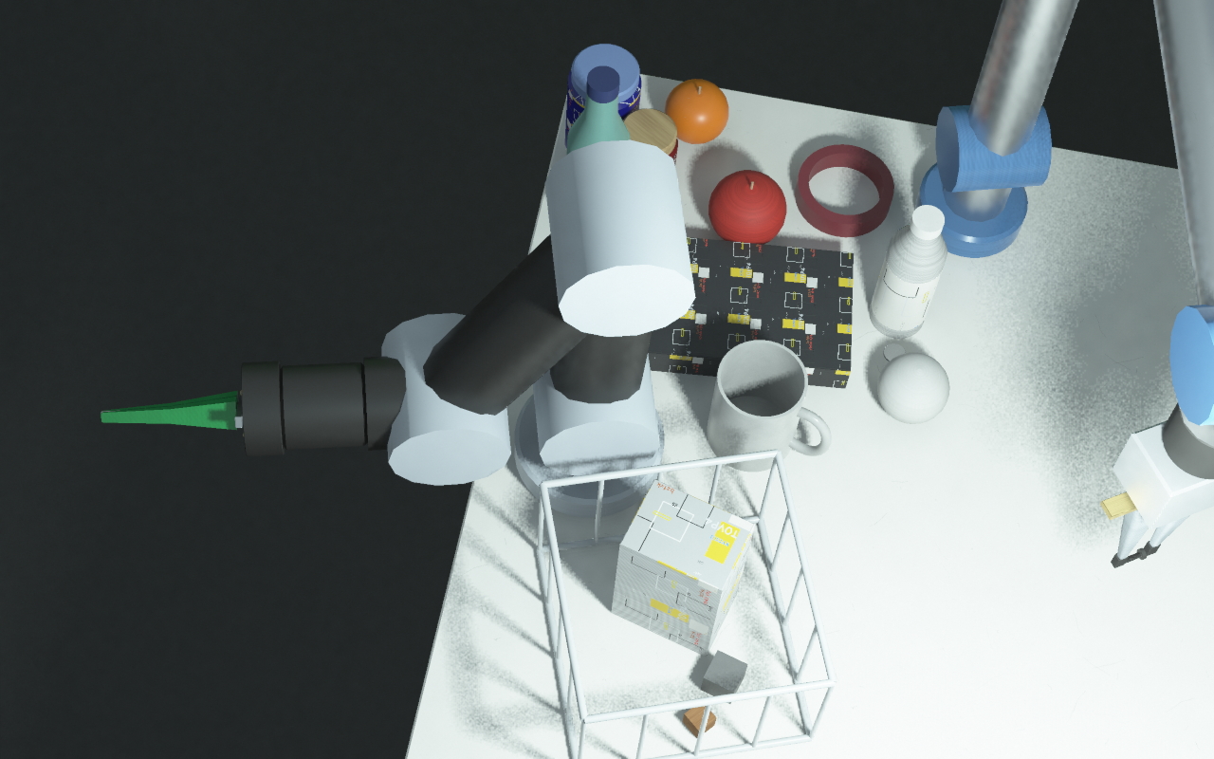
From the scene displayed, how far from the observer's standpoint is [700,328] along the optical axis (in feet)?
6.388

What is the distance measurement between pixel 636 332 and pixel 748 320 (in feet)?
1.181

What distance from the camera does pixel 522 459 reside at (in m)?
1.870

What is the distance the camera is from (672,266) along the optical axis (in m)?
1.538

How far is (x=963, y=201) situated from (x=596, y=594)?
0.542m

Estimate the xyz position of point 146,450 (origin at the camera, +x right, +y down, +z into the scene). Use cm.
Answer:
(-62.3, 9.6, 274.4)

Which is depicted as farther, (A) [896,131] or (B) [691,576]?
(A) [896,131]

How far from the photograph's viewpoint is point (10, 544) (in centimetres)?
266.7

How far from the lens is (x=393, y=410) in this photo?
1.748 m

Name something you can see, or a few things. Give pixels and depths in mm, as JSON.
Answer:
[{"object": "book", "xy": [763, 308], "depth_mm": 1962}, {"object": "coin", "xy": [892, 351], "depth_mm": 1983}]

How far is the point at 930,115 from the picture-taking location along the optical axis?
308.4 centimetres

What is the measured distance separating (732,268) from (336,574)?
912 mm

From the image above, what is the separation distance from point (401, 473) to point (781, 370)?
0.371 m

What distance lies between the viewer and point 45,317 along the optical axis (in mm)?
2837

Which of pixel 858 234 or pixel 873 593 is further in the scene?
pixel 858 234

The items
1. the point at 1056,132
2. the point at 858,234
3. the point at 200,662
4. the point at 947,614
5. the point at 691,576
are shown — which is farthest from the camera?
the point at 1056,132

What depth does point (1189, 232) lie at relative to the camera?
1428 mm

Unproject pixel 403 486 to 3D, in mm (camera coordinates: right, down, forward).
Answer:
(-275, 144, 2735)
